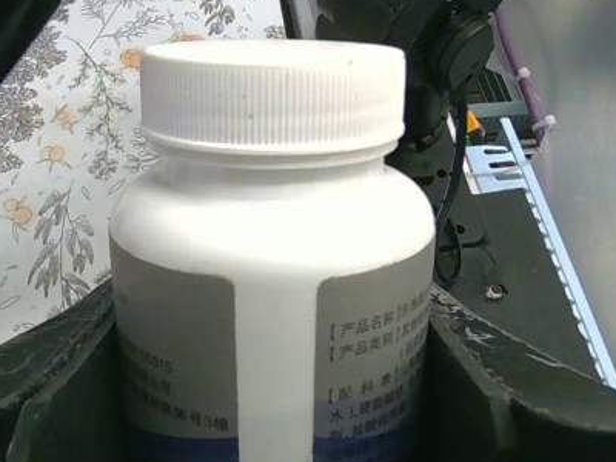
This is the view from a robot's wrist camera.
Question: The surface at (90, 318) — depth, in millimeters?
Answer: About 106 millimeters from the camera.

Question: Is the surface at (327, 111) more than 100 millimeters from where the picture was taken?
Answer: No.

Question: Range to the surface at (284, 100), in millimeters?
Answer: Looks like 77 millimeters.

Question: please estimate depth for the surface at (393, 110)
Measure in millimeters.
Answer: Maybe 87 millimeters.

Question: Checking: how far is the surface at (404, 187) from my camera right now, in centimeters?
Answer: Roughly 9.5 centimeters from the viewpoint.

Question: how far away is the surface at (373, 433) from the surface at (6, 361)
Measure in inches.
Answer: I'd say 2.0 inches.

